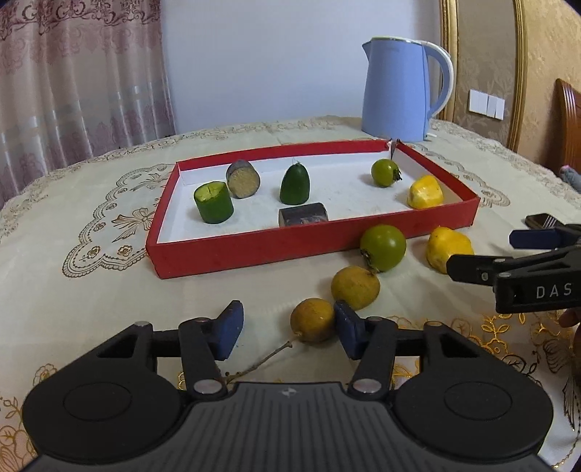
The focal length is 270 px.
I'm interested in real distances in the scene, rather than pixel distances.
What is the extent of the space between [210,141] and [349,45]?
857mm

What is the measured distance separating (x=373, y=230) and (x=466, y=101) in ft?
3.282

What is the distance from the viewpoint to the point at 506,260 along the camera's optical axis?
0.115 metres

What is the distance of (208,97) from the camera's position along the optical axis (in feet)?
3.701

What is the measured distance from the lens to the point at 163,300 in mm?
179

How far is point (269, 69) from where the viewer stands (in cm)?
103.1

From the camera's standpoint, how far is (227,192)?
0.247 m

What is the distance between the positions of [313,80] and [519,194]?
3.281 feet

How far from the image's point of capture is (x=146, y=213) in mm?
283

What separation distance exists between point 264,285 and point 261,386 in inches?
5.12

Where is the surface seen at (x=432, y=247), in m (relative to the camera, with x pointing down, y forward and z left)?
(0.005, 0.197, -0.115)

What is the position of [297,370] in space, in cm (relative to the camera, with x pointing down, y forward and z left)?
(6.9, 13.4, -0.5)

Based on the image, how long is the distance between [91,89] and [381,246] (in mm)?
1092

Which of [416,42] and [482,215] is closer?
[482,215]

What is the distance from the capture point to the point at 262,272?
20.0 centimetres

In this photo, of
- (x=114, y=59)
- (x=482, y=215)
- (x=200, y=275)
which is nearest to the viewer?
(x=200, y=275)

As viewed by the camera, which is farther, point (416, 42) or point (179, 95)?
point (179, 95)

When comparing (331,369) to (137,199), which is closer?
(331,369)

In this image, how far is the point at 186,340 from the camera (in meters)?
0.082

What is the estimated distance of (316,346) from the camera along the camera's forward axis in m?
0.147

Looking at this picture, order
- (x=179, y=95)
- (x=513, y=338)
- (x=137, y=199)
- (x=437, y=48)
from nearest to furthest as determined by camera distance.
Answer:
(x=513, y=338) < (x=137, y=199) < (x=437, y=48) < (x=179, y=95)

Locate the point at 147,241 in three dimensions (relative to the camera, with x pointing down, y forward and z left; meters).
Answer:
(0.000, 0.181, 0.103)

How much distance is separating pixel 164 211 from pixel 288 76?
3.529 feet
